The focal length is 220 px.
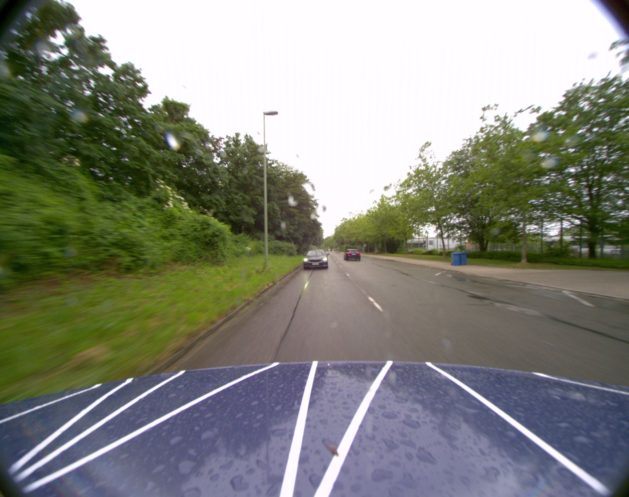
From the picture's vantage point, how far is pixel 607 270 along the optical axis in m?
13.3

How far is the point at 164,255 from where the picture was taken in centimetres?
1079

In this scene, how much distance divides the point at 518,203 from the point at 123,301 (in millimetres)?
20687

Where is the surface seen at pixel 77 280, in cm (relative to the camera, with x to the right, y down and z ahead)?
(-680, 84, 629)

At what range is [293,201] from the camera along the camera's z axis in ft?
109

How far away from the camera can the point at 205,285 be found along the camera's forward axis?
811 centimetres

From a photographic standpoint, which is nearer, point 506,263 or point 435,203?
point 506,263

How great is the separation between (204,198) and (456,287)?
68.3 feet

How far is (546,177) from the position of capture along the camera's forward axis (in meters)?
17.9

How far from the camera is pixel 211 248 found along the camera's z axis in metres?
12.6

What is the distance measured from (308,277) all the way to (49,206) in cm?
1023

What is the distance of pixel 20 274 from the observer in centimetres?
524

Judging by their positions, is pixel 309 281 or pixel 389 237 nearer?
pixel 309 281

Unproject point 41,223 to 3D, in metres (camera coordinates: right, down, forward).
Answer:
(-7.52, -0.75, 6.05)

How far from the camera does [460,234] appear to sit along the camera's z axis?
29308 millimetres

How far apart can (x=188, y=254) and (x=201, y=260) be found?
2.26 feet

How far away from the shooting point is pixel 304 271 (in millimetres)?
16388

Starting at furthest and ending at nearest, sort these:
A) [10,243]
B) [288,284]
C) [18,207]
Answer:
1. [288,284]
2. [18,207]
3. [10,243]

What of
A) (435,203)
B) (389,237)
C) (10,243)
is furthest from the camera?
(389,237)

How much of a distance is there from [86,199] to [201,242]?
499 centimetres

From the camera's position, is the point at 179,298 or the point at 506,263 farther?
the point at 506,263

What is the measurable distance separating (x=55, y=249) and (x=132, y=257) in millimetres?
1865

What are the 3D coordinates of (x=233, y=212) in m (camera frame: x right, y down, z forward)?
(-9.16, -4.29, 24.64)
